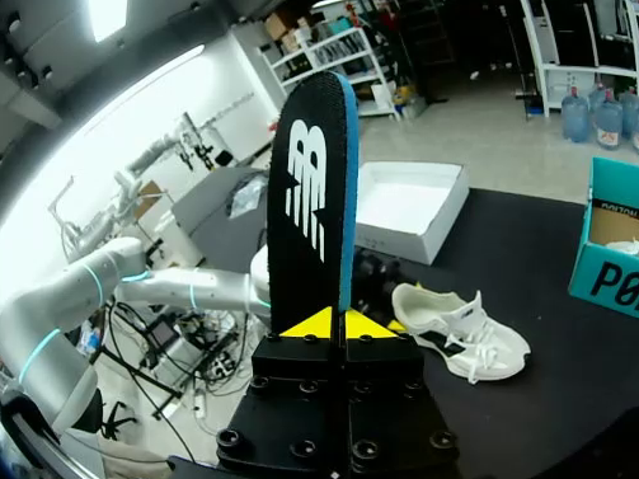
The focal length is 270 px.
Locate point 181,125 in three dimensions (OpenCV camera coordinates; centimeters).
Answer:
(-83.5, -64.8, 133.9)

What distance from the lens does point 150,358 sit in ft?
5.12

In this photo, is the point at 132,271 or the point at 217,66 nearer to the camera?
the point at 132,271

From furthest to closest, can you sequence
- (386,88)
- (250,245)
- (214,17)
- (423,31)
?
(423,31) > (214,17) > (386,88) > (250,245)

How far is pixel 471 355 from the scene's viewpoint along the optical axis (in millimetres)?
378

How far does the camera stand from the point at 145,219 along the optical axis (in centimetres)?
378.7

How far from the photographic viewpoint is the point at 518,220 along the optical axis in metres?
0.55

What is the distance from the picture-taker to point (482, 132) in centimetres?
219.5

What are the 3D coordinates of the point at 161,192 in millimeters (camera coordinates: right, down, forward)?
(-2471, -667, 3643)

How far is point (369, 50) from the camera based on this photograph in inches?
108.50

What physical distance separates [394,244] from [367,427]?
62.9cm

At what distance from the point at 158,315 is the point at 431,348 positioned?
1931 millimetres

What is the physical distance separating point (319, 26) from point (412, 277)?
4.52 meters

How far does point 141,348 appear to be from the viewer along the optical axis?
67.47 inches

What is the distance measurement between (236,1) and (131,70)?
2307mm

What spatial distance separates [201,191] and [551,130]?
132.37 inches

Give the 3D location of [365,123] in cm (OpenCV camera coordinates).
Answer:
(68.5, -176.4, 381.2)

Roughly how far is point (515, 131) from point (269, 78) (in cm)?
436.7

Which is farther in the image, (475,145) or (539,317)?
(475,145)

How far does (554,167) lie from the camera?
142.3 cm

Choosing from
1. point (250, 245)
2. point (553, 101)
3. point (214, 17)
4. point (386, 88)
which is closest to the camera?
point (250, 245)

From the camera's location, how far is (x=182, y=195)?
4058 mm

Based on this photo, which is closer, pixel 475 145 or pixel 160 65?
pixel 475 145
